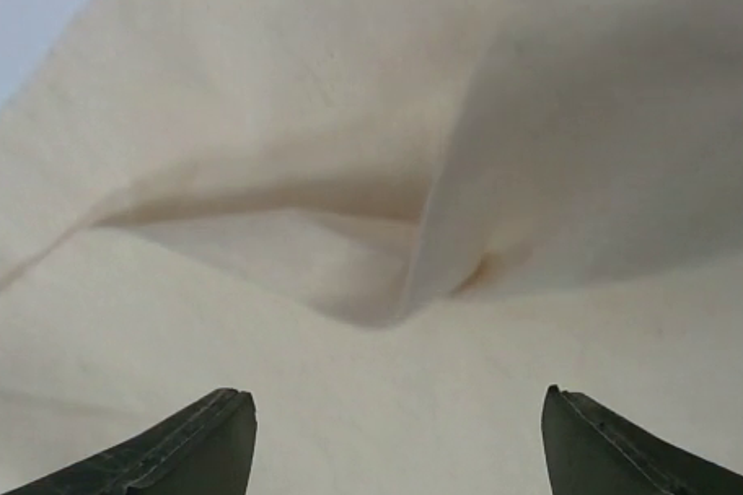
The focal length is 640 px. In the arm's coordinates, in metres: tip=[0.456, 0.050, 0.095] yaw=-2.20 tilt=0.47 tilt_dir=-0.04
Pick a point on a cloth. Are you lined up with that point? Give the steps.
Cloth: pixel (295, 139)
Where the gripper would land: (457, 257)
Gap right in the picture ≈ -0.058 m
Gap up in the picture ≈ 0.038 m
Picture right, in the arm's axes = (cos(yaw), sin(yaw)) = (cos(-2.20), sin(-2.20)) = (-0.589, -0.808)
Picture up, in the arm's axes = (-sin(yaw), cos(yaw)) = (0.808, -0.589)
Move = gap right × picture right + gap up × picture up = -0.058 × (-0.589, -0.808) + 0.038 × (0.808, -0.589) = (0.065, 0.024) m
Target = tip + move = (0.456, 0.050) + (0.065, 0.024) = (0.521, 0.074) m
Distance to move = √(0.065² + 0.024²) = 0.069 m
Lined up (within 0.02 m)? 0.069 ≥ 0.02, so no
